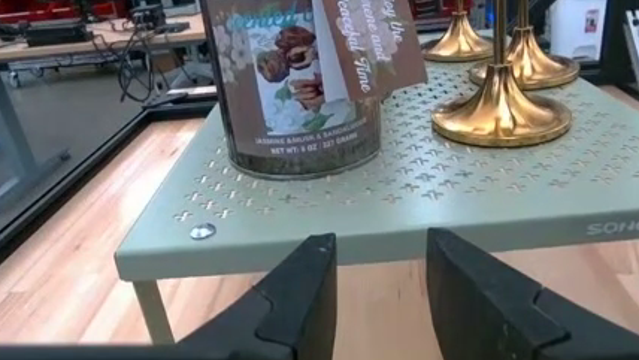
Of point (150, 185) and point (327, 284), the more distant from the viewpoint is point (150, 185).
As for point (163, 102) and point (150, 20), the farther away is point (150, 20).
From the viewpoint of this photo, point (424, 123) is 26 cm away.
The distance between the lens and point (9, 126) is 283 cm.
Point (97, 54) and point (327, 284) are 250 cm apart.
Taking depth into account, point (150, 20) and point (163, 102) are 158 cm apart.
